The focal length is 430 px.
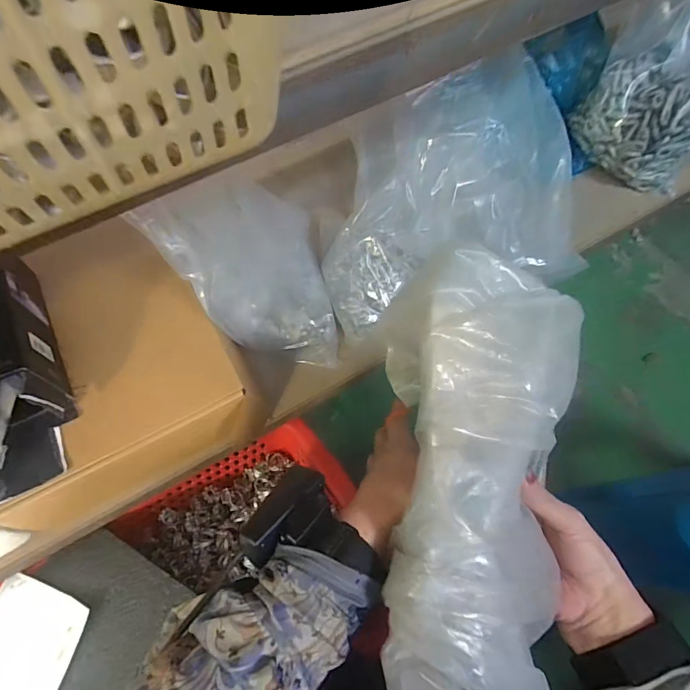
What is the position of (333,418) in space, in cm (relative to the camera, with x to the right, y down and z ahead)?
(-1.9, 12.8, 71.6)

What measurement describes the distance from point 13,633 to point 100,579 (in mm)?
94

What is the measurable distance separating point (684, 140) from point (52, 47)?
2.466 feet

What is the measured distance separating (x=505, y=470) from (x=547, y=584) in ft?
0.317

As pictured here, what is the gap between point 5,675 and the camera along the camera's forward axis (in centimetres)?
39.9

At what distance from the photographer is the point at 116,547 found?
0.462 m

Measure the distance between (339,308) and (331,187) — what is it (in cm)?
24.4

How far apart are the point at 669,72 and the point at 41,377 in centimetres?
82.1

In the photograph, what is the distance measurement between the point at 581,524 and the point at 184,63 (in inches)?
13.44

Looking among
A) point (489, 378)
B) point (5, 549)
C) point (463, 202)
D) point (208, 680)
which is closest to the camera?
point (208, 680)

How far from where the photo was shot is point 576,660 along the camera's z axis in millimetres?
290

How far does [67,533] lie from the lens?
17.54 inches

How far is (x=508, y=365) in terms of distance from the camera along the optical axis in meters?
0.284

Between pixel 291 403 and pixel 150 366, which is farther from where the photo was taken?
pixel 291 403

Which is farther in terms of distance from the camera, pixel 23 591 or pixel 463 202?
pixel 463 202

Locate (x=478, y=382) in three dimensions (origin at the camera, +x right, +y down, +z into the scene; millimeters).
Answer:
(84, 25, 273)

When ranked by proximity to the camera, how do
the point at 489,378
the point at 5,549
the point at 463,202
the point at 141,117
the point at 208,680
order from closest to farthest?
the point at 141,117 → the point at 208,680 → the point at 489,378 → the point at 5,549 → the point at 463,202

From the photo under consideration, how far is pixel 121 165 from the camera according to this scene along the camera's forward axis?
0.117 m

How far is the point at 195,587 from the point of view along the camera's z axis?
1.563 feet

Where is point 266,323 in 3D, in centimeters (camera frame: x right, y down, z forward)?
(-9.3, -2.3, 50.4)

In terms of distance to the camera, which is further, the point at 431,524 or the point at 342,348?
the point at 342,348

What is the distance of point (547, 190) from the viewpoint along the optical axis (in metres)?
0.592

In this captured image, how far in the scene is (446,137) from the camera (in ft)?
1.654
